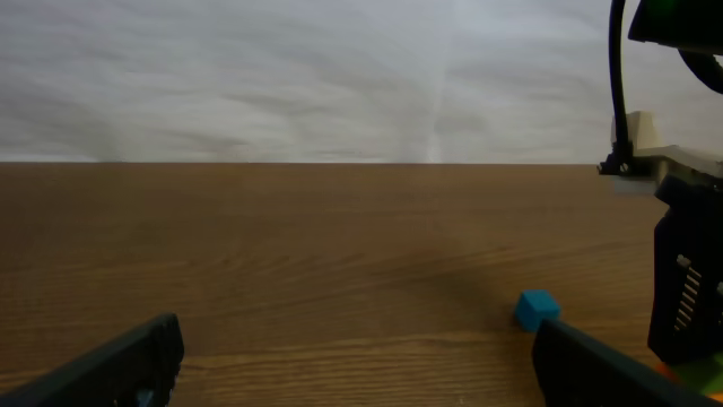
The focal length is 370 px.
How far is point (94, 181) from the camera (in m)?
0.54
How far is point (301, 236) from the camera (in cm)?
44.9
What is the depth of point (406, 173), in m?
0.64
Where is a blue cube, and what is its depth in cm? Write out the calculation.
Location: (538, 306)
Opposite edges: (517, 318), (552, 296)
Span in the image = √((552 - 517)² + (318 - 296)²) = 41 px
True span ≈ 3.8 cm
Distance = focal length · true span / span in the image = 370 · 3.8 / 41 = 34.3 cm
